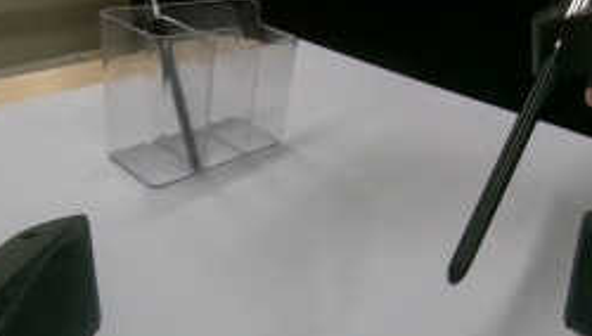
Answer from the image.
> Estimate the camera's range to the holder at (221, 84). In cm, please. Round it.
34 cm
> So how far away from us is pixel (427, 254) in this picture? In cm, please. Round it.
32 cm
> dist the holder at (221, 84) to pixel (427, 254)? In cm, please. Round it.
17 cm
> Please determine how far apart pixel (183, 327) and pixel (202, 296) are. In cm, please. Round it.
2 cm
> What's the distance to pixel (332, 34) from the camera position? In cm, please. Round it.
113 cm
